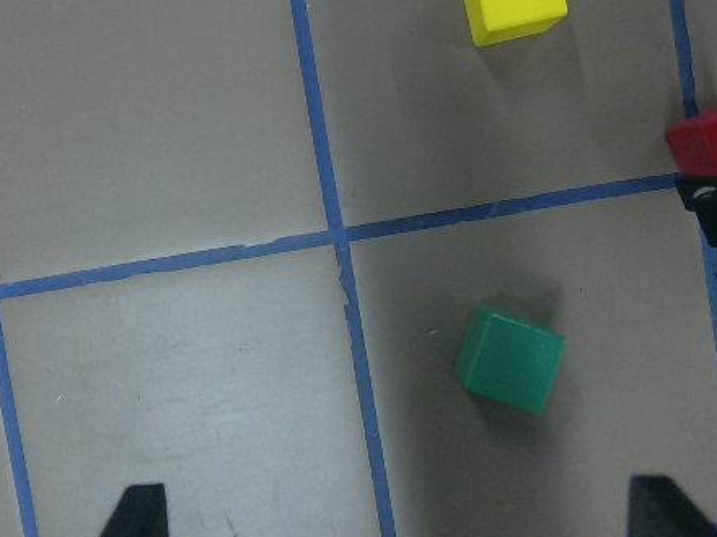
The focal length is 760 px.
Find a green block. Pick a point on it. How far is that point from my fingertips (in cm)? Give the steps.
Where the fingertips would meet: pixel (392, 496), depth ~ 16.0 cm
Green block: pixel (509, 362), depth ~ 45.1 cm
Ahead = object depth - fingertip depth = 45.1 - 16.0 = 29.1 cm
Right of the fingertips ~ 9.2 cm
Down from the fingertips ~ 2.4 cm
Straight-line distance = sqrt(ahead**2 + right**2 + down**2) = sqrt(29.1**2 + 9.2**2 + 2.4**2) = 30.6 cm
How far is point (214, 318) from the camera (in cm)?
50.5
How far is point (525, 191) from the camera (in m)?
0.498
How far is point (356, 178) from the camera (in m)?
0.500
